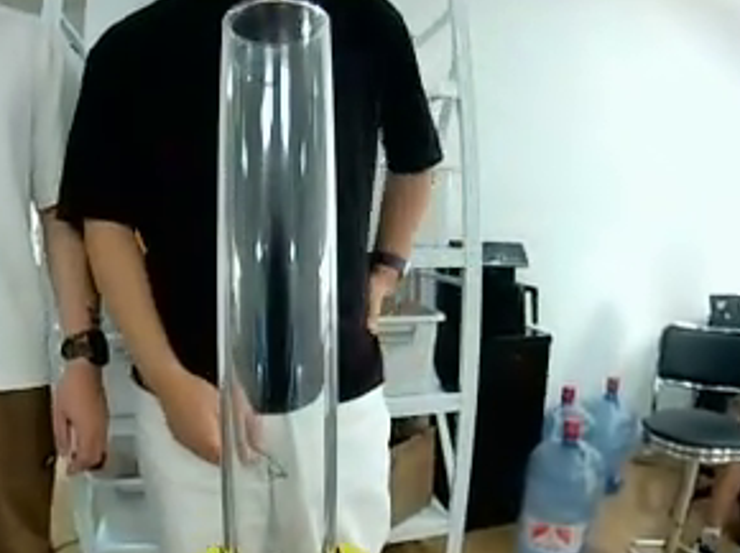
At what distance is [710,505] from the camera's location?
4.607 feet

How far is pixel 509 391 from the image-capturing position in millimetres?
1733

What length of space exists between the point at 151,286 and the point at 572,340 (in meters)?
1.93

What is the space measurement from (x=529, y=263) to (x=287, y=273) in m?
2.12

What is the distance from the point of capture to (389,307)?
1651 millimetres

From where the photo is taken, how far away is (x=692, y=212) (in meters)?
2.19

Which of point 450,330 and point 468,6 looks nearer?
point 450,330

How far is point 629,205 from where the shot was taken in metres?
2.15

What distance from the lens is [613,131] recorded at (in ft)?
6.92

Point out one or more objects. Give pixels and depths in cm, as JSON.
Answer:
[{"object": "test tube", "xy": [276, 324], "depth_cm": 9.0}]

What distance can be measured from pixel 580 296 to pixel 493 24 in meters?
1.17

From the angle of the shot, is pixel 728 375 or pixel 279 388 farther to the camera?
pixel 728 375

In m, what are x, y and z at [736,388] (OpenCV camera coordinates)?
(1.086, 0.274, 1.293)

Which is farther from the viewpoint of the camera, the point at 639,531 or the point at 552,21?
the point at 552,21

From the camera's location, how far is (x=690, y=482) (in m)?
1.26

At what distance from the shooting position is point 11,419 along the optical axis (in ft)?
2.01

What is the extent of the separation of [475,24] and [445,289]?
3.601 feet

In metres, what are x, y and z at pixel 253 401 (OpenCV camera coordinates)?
(-0.020, 0.021, 0.089)
